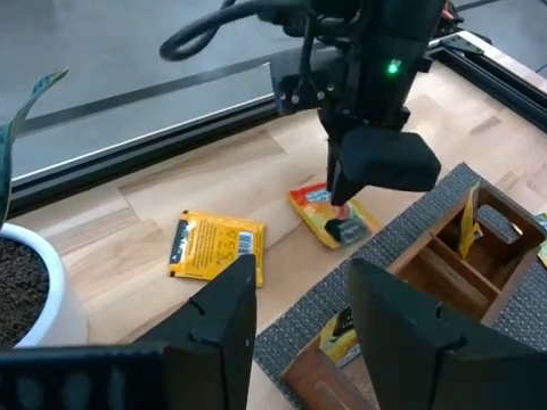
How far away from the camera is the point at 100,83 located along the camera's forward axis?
1.710 meters

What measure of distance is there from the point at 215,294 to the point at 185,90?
73.52 inches

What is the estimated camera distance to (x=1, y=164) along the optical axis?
0.446 ft

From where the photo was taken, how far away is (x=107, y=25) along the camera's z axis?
2.023 m

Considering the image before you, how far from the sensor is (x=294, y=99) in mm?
273

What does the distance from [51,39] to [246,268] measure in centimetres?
224.2

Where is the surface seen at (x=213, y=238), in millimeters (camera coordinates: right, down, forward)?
(-51, 28, 313)

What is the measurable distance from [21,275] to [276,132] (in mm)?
290

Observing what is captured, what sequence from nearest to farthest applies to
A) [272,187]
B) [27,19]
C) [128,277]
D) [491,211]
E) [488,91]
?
[128,277]
[272,187]
[491,211]
[488,91]
[27,19]

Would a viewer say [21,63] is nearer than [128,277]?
No

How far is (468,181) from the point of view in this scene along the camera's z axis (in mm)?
437

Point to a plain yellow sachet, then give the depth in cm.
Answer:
(214, 246), 30.8 cm

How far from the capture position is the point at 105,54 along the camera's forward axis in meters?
1.861

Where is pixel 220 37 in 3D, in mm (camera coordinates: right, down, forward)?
(-314, -996, 2188)

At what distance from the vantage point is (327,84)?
0.269 metres

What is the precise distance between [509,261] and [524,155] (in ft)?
0.763

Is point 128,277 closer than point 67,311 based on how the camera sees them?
No

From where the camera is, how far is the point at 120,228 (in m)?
0.306
